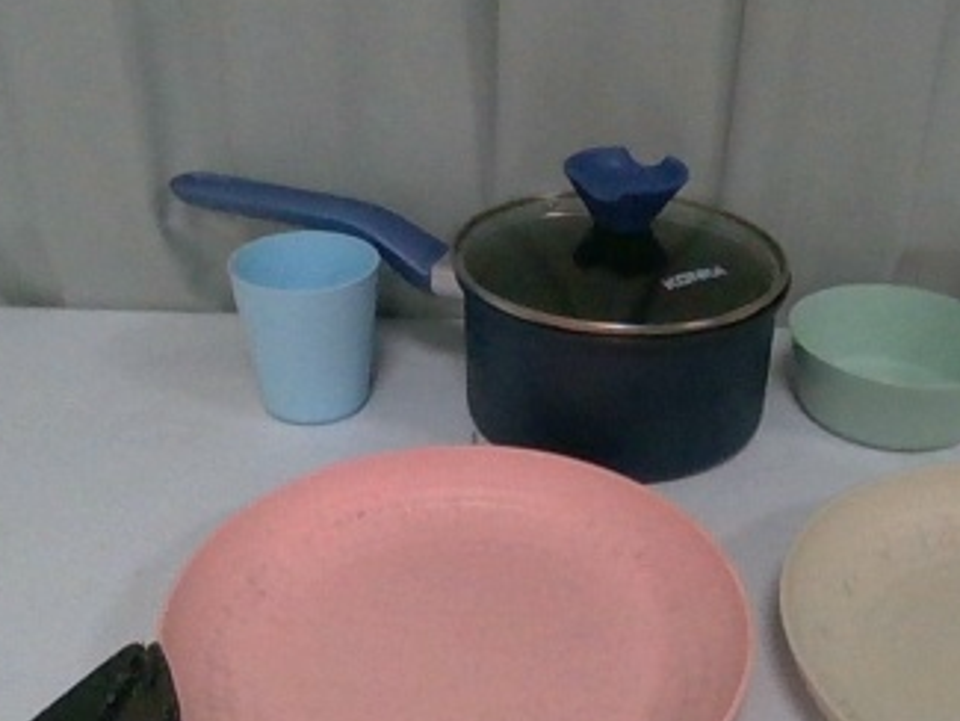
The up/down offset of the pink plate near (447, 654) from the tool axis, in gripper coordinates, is 24.8 cm down.
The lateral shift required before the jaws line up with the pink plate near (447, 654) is 3.8 cm left.
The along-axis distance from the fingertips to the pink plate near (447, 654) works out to 27.8 cm.
